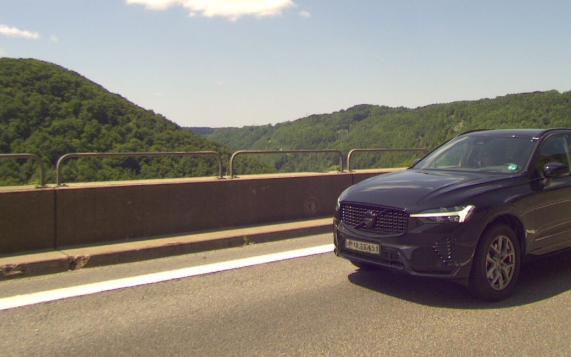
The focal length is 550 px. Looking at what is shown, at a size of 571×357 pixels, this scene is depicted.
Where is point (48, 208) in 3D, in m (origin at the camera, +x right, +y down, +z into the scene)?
(-2.83, 0.34, 6.83)

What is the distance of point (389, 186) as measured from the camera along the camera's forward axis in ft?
18.5

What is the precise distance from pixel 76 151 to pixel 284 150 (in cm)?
327

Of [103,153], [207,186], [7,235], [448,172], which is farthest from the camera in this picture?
[207,186]

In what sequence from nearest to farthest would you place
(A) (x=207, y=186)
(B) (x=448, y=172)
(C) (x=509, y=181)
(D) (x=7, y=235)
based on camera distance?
(C) (x=509, y=181), (B) (x=448, y=172), (D) (x=7, y=235), (A) (x=207, y=186)

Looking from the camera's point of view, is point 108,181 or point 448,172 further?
point 108,181

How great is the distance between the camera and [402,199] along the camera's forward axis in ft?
17.0

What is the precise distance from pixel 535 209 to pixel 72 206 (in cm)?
538

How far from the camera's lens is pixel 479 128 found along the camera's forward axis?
23.7 ft

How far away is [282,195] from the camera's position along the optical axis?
888 cm

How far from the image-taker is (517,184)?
531 centimetres

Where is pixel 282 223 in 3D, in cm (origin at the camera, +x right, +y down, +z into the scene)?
(-4, 66, 847)

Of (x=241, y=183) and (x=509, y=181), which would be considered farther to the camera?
(x=241, y=183)

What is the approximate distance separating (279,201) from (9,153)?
3.87 metres

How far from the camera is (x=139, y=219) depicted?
748 centimetres

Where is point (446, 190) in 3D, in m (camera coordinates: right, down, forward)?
(1.54, 0.11, 5.16)

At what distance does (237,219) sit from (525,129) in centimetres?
431

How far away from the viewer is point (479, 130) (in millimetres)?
6804

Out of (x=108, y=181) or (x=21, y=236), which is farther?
(x=108, y=181)

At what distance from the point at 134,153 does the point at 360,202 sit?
135 inches

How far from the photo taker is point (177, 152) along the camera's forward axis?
26.2ft

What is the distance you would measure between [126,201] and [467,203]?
175 inches

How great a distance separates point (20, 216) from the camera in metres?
6.66
